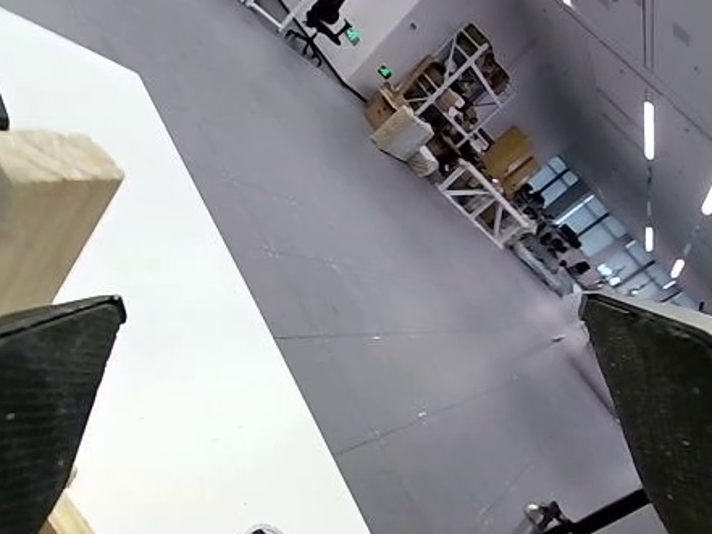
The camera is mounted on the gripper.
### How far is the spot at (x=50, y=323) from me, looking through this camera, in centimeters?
7.3 cm

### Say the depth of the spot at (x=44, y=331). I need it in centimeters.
7.1 cm

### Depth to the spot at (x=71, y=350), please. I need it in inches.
3.2 in

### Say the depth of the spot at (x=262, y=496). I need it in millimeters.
398 mm

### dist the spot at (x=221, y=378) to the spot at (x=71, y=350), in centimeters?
39.2 cm

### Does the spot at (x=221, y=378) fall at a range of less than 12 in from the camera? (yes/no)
No

